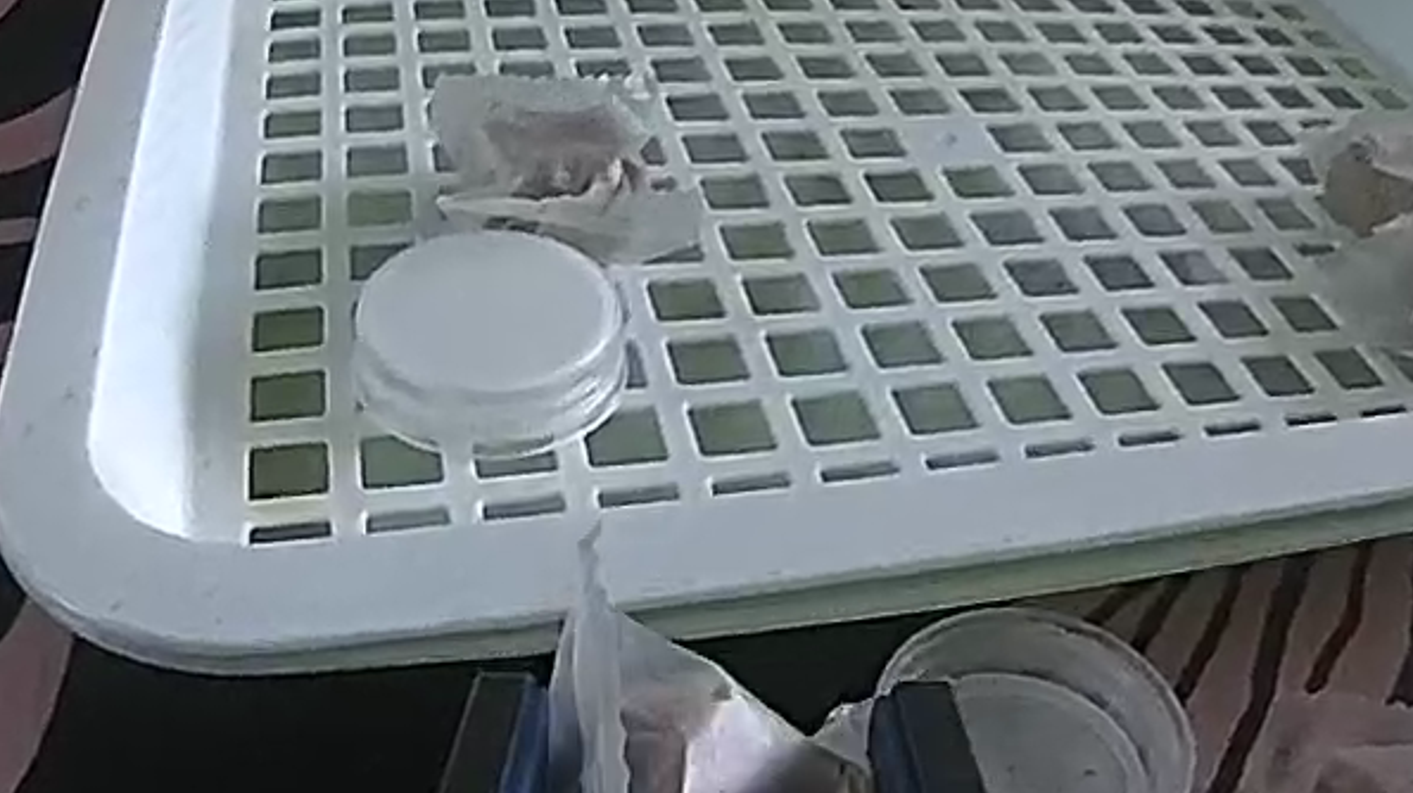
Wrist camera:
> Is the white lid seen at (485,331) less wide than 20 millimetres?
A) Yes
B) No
B)
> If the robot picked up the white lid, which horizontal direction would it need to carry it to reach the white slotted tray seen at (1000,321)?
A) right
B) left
A)
